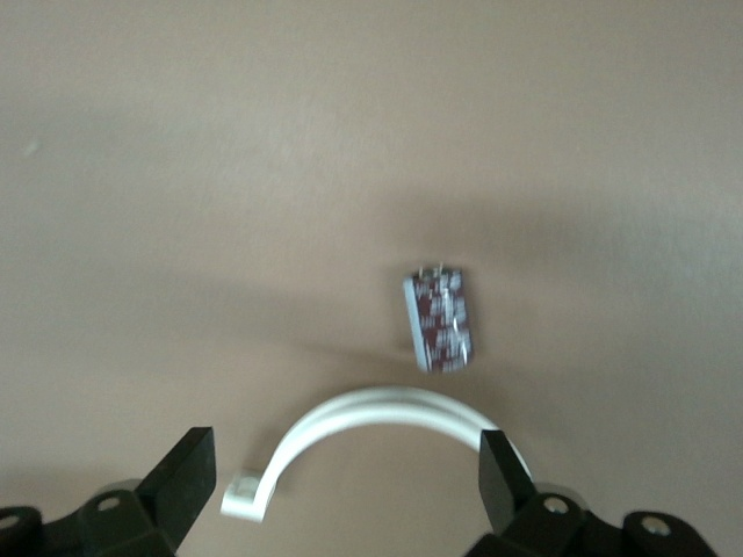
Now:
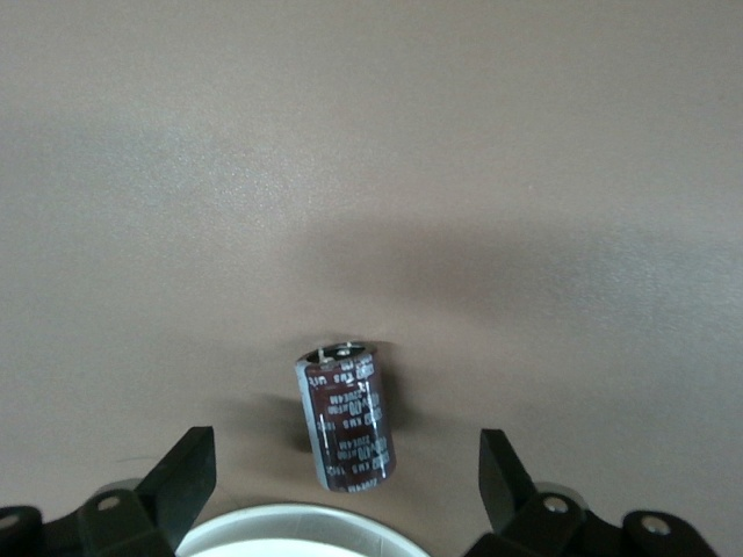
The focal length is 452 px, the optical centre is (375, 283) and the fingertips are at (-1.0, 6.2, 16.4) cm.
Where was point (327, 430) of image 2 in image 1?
[428, 326]
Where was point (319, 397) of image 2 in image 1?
[424, 302]
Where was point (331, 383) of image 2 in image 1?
[432, 292]
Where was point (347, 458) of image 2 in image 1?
[442, 347]
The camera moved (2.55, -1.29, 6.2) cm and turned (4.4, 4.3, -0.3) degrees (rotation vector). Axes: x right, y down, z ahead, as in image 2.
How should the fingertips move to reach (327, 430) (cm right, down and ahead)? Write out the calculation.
Match in image 1: (428, 326)
Lens distortion: small
With the camera's turn undone = (428, 326) rotated by (-4.4, -4.3, 0.3) degrees = (394, 361)
Disparity in y = 361 - 430 = -69 px
Pixels from centre = 361 - 283 = 78 px
Depth = (focal length * move down - pixels from centre * move ahead) / disparity = (452 * (-1.29) - 78 * 6.2) / (-69) = (-583.08 - 483.6) / (-69) = -1066.68 / (-69) = 15.5 cm
Right of the camera = (x - centre x) * depth / focal length = (327 - 375) * 15.5 / 452 = -1.6 cm
Down from the camera = (y - centre y) * depth / focal length = (430 - 283) * 15.5 / 452 = 5.0 cm
From the fingertips = (right, down, depth) - fingertips = (-1.6, 5.0, 15.5) - (-1.0, 6.2, 16.4) = (-0.6, -1.2, -0.9) cm
Between the fingers? maybe
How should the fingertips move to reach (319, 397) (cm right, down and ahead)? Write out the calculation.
Match in image 1: (424, 302)
Lens distortion: small
With the camera's turn undone = (424, 302) rotated by (-4.4, -4.3, 0.3) degrees = (390, 337)
Disparity in x = 390 - 319 = 71 px
Pixels from centre = 390 - 375 = 15 px
Depth = (focal length * move right - pixels from centre * move ahead) / disparity = (452 * 2.55 - 15 * 6.2) / 71 = (1152.6 - 93) / 71 = 1059.6 / 71 = 14.9 cm
Right of the camera = (x - centre x) * depth / focal length = (319 - 375) * 14.9 / 452 = -1.8 cm
Down from the camera = (y - centre y) * depth / focal length = (397 - 283) * 14.9 / 452 = 3.8 cm
From the fingertips = (right, down, depth) - fingertips = (-1.8, 3.8, 14.9) - (-1.0, 6.2, 16.4) = (-0.8, -2.4, -1.5) cm
Between the fingers? no
